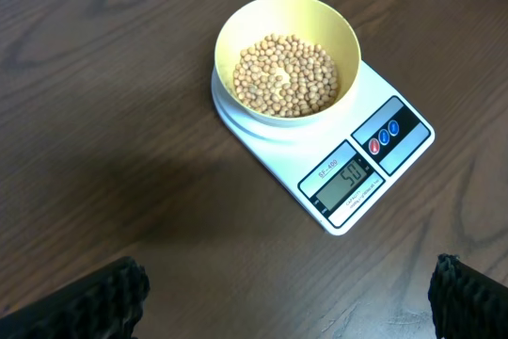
how do i move the hand so it points straight at the bowl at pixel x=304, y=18, left/right and up/down
1.3 cm right, 7.4 cm up
Could you estimate how far the display is from the fingertips of the gripper?
20.0 cm
